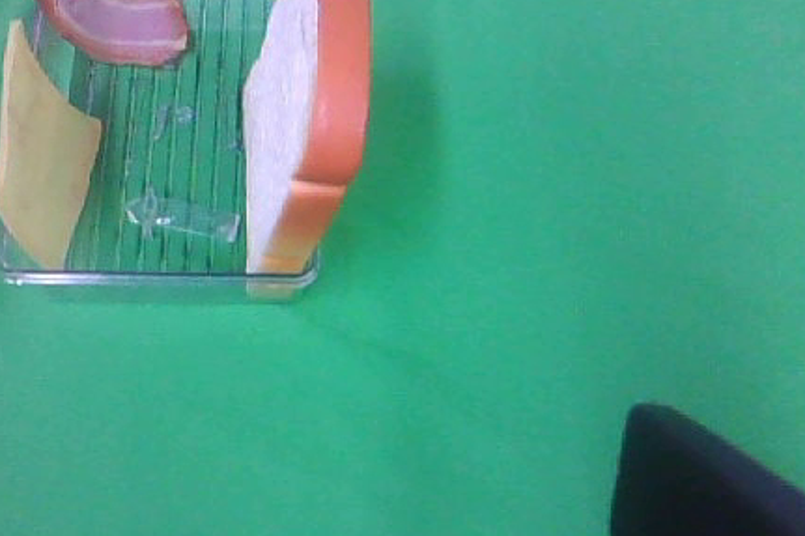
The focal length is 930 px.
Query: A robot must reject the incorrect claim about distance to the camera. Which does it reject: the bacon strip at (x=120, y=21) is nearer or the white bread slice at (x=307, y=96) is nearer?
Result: The bacon strip is nearer.
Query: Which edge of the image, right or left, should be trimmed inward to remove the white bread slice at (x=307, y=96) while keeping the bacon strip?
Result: Right.
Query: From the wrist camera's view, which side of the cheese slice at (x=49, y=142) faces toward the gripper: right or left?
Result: Right.
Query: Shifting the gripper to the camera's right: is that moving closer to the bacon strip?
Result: No.
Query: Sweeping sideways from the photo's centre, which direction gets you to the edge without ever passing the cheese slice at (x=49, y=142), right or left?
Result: Right.
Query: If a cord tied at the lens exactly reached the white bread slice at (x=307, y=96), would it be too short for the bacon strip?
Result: Yes.
